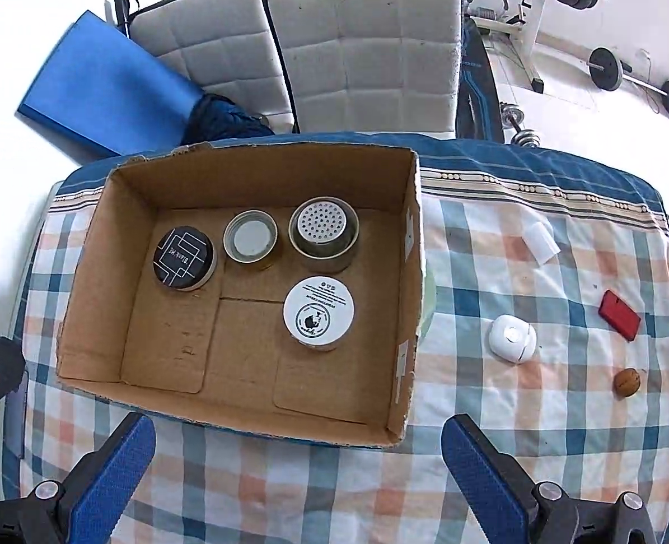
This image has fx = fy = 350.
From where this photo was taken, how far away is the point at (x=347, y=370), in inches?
about 13.2 in

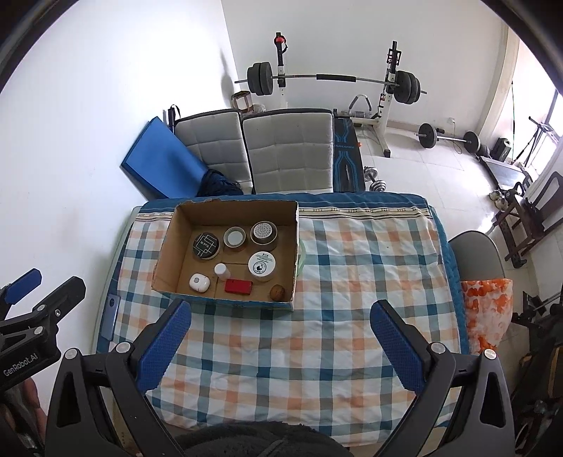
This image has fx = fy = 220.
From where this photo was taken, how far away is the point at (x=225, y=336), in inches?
about 18.5 in

